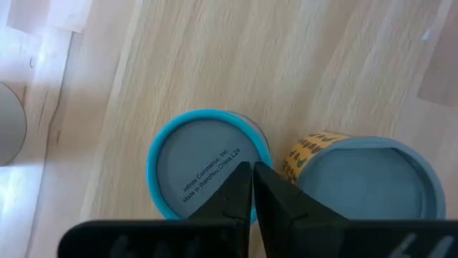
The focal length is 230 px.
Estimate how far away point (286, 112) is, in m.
0.159
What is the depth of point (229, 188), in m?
0.076
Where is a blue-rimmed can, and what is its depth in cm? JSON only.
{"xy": [194, 160], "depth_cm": 11.3}
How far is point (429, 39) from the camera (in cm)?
18.4
